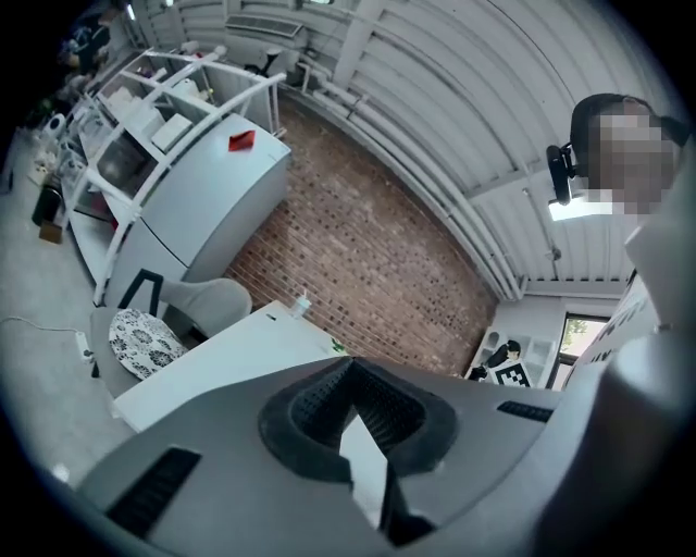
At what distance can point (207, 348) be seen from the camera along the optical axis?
0.899 feet

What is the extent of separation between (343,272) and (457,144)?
1803 mm

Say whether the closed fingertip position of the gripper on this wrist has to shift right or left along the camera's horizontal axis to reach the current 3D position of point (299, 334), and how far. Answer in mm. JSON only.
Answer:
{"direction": "left", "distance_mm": 279}

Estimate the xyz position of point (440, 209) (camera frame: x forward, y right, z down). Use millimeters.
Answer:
(1691, 1057, -783)

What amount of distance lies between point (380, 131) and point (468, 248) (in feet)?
5.955

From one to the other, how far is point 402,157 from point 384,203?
1.730 feet

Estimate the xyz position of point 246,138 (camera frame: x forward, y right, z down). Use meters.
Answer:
(0.660, -0.577, -0.769)

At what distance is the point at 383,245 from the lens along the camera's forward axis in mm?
1628

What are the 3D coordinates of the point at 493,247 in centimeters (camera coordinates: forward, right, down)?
(159.6, 172.3, -35.1)

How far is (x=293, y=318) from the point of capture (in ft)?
3.441

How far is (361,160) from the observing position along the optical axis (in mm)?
1568

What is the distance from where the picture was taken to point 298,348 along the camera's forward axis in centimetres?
64.7

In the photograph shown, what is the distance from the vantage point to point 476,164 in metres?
1.296

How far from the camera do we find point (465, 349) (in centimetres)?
202.1

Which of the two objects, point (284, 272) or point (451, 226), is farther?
point (451, 226)

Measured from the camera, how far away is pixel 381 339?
1.612m

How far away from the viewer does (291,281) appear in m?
1.362

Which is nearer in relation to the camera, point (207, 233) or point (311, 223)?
point (207, 233)

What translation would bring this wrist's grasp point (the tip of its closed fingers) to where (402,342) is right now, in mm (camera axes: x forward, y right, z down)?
(1580, 573, 670)

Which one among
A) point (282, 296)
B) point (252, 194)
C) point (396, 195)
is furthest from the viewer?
point (396, 195)

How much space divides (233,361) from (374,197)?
1.738 metres

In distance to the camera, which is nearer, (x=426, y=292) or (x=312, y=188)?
(x=312, y=188)

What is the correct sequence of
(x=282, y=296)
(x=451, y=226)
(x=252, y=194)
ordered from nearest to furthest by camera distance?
1. (x=252, y=194)
2. (x=282, y=296)
3. (x=451, y=226)

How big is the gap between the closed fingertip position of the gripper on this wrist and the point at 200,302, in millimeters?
856

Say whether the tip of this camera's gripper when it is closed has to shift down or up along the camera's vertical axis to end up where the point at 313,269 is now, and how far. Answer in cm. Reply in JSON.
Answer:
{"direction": "up", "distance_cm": 11.8}

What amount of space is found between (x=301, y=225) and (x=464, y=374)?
116.78 inches

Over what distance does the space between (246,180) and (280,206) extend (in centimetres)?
63.9
